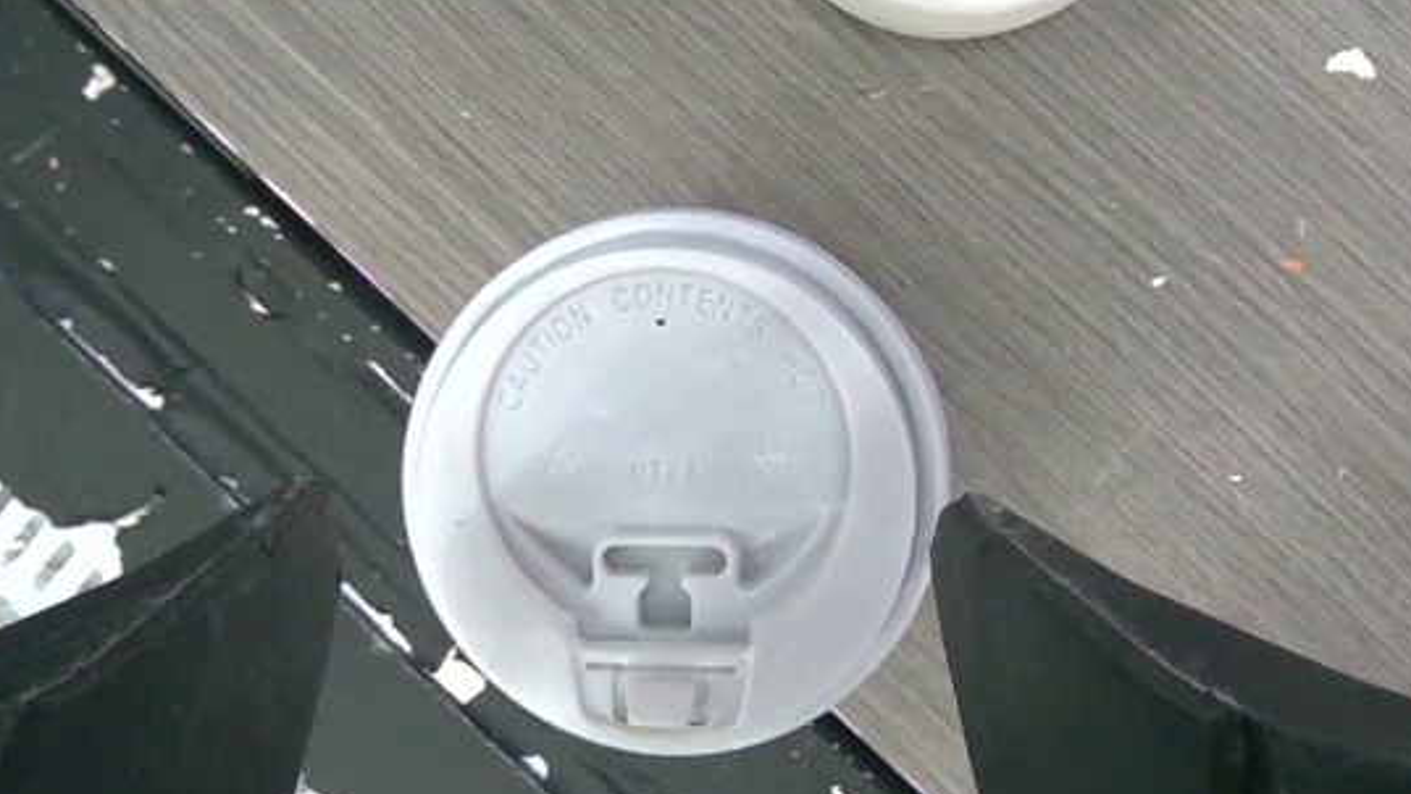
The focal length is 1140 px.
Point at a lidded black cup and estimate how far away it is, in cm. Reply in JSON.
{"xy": [671, 477], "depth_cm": 17.7}
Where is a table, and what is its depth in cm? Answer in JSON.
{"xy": [1396, 343], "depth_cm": 25.8}
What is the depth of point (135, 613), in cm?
9.8
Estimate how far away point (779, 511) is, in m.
0.176
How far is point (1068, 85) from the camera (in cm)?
26.2
